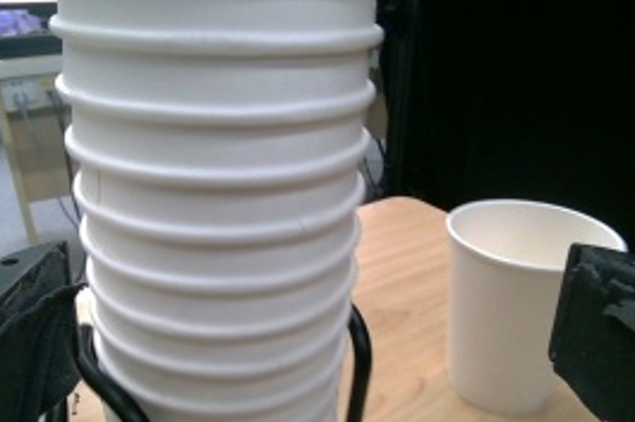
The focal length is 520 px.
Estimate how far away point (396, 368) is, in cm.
35.3
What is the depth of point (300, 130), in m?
0.12
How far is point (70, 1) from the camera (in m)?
0.12
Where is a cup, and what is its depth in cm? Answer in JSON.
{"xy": [513, 238], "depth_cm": 32.5}
